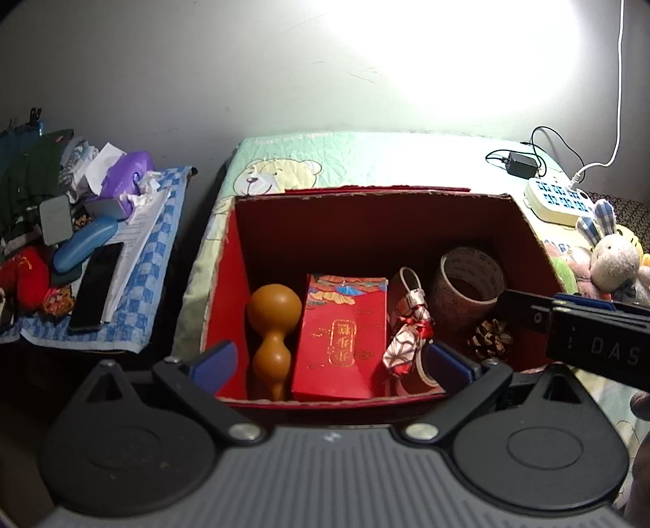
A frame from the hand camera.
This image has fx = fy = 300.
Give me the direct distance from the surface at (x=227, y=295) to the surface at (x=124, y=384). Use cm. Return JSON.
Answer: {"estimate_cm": 16.7}
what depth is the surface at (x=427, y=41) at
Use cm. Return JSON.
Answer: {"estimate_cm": 44.9}
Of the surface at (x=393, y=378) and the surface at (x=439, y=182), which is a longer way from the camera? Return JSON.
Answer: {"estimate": "surface at (x=439, y=182)"}
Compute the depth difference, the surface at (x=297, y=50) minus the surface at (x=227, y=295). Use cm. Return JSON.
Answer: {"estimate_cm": 22.7}
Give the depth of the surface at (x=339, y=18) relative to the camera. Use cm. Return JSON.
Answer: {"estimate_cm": 41.3}
